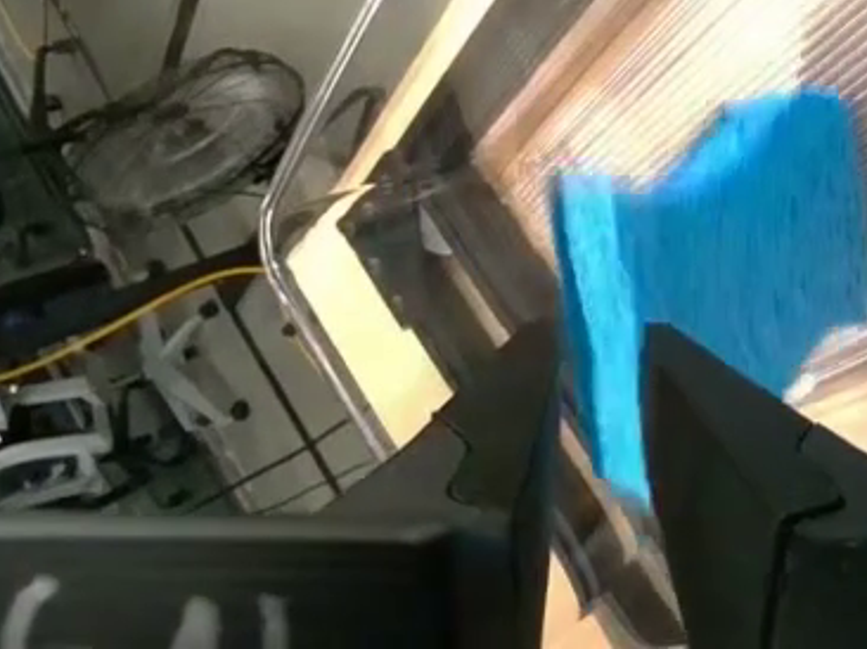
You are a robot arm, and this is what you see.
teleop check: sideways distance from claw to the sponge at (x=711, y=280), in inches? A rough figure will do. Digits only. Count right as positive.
1
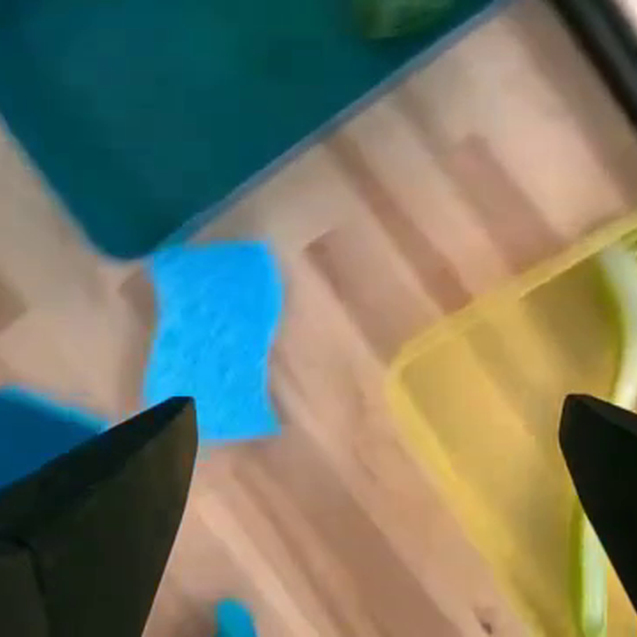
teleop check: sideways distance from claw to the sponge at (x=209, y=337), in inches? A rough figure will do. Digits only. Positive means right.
-3
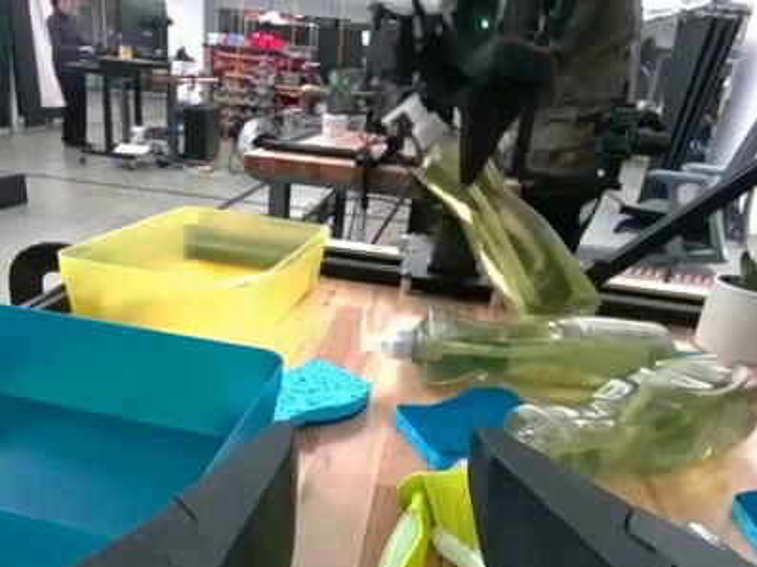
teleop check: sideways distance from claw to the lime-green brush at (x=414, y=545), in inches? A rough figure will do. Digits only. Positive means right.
1
